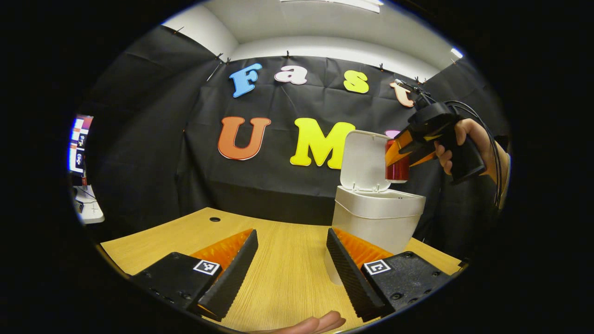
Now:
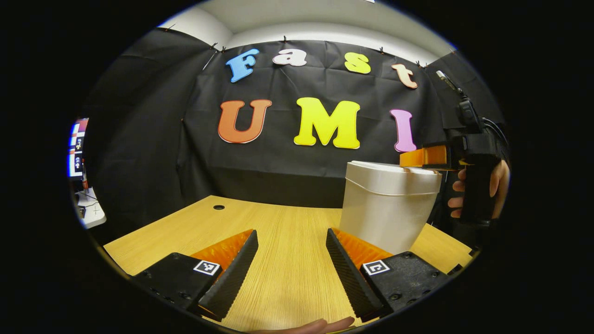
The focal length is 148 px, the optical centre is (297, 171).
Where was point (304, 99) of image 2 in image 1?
[302, 119]
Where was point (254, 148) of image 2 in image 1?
[251, 166]
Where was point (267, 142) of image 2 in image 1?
[264, 160]
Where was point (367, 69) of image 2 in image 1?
[365, 89]
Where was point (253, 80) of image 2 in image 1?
[254, 96]
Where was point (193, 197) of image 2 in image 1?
[190, 209]
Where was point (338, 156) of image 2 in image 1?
[331, 177]
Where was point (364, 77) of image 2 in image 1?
[361, 97]
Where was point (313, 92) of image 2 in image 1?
[310, 112]
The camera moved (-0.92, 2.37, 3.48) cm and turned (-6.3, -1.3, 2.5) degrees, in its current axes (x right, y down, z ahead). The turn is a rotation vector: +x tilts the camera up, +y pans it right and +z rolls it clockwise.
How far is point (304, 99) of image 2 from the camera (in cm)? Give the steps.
In image 1: (302, 119)
Lens distortion: too large to triangulate
Estimated depth ≈ 70.3 cm
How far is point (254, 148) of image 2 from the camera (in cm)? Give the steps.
In image 1: (251, 166)
Lens distortion: small
Without the rotation = (251, 166) rotated by (6.3, 1.3, -2.5) degrees = (254, 152)
Shift in y = 152 - 148 = 4 px, too small to triangulate
Estimated depth ≈ 70.3 cm
